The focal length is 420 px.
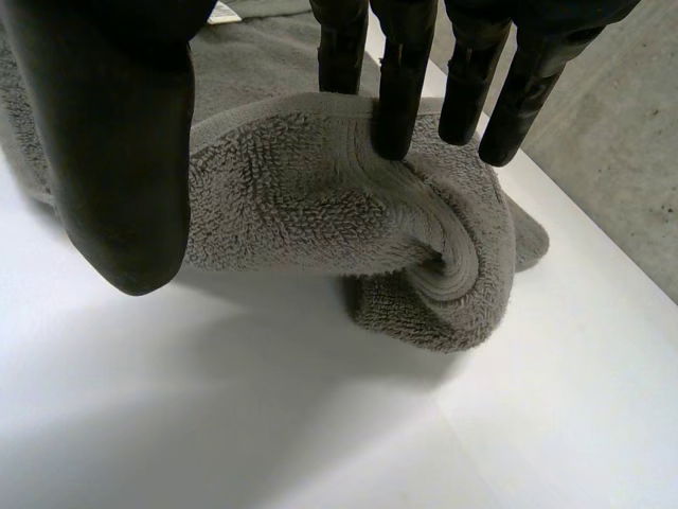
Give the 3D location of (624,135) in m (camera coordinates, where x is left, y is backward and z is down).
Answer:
(-0.412, -0.589, -0.165)

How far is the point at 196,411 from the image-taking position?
9.65 inches

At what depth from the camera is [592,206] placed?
0.624 meters

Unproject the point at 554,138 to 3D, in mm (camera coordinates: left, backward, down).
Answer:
(-347, -656, -178)

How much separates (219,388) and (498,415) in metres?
0.223

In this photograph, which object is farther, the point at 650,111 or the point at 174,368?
the point at 650,111

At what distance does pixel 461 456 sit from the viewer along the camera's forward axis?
30.1cm

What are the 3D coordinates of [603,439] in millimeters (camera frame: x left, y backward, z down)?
(-237, -365, 167)

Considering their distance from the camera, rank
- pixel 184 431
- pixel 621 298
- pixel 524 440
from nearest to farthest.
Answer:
pixel 184 431 → pixel 524 440 → pixel 621 298

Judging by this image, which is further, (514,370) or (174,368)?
(514,370)

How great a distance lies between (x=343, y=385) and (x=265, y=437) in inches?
2.58

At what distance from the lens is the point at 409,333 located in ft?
1.029

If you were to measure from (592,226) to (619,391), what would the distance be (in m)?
0.282

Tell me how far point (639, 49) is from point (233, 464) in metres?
0.705

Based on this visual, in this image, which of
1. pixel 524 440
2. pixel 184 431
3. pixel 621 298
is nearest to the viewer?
pixel 184 431

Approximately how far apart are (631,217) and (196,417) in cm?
63.0

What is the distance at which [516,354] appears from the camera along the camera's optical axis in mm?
383

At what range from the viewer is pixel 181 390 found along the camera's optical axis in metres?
0.248

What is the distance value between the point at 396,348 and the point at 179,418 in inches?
6.58

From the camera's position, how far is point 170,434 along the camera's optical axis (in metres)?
0.233

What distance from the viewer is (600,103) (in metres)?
0.607

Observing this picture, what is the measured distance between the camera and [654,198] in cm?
57.1

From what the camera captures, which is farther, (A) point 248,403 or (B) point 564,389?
(B) point 564,389
